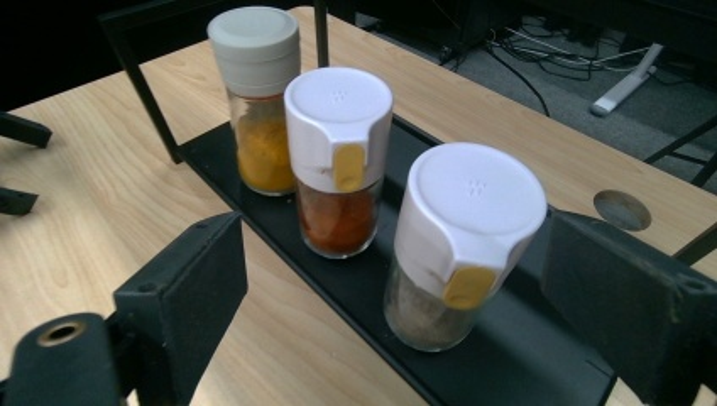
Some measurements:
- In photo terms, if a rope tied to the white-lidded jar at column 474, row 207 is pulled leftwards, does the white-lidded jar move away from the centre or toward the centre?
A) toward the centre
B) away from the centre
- A
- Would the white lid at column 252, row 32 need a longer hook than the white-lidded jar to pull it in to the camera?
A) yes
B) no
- A
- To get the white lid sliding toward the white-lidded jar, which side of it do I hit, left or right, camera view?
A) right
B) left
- B
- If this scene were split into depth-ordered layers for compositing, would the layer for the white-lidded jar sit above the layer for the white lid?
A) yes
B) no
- A
